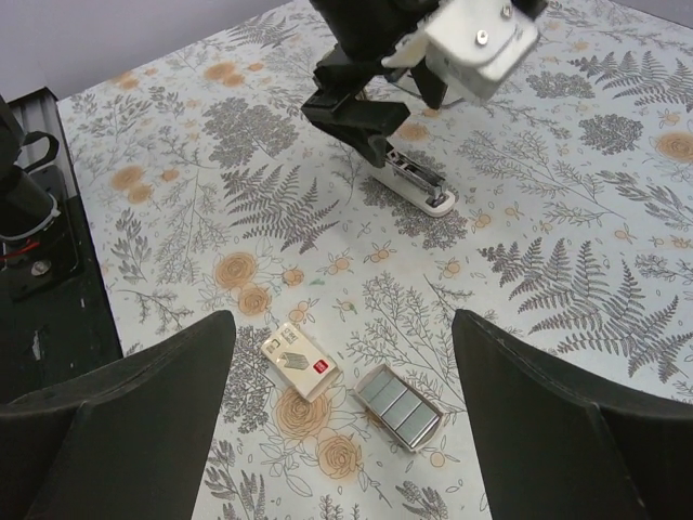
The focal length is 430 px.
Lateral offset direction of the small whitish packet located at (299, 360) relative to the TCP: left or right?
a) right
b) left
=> b)
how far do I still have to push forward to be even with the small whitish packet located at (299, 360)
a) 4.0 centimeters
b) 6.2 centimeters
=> b)
